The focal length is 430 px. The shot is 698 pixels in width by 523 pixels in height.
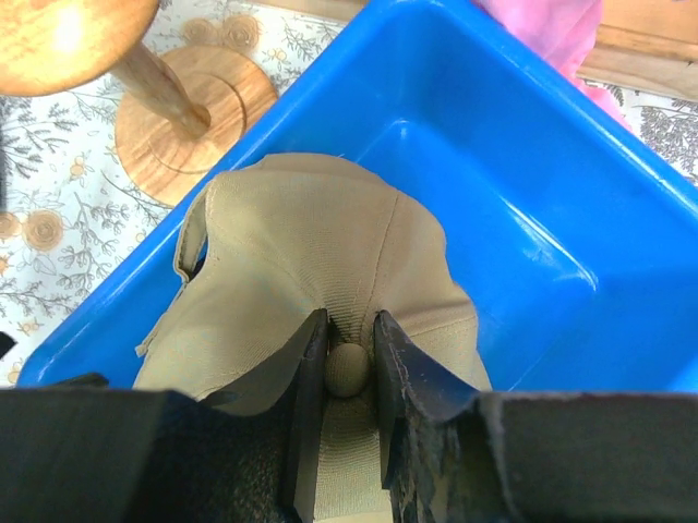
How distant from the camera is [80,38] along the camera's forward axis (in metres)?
0.180

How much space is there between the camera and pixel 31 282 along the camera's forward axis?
1.308 feet

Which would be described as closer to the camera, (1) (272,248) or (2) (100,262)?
(1) (272,248)

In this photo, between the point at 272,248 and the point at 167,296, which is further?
the point at 167,296

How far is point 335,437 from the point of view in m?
0.135

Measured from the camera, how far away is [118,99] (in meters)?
0.410

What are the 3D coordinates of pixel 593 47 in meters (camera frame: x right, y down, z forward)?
(0.198, -0.180, 0.346)

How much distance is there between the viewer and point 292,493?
64mm

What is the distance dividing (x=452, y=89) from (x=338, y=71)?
0.322ft

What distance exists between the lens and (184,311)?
17.3 centimetres

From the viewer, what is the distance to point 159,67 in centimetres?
28.4

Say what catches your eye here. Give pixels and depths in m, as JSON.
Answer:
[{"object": "tan cap", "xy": [296, 251], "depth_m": 0.161}]

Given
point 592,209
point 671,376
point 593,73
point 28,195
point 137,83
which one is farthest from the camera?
point 28,195

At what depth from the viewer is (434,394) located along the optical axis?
0.077 m

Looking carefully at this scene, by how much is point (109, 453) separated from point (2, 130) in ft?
1.713

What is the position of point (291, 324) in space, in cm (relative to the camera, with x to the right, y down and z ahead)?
(-2.2, 2.1, 15.6)

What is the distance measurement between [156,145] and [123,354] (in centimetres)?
18.4

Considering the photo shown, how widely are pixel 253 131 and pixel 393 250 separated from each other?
0.155m
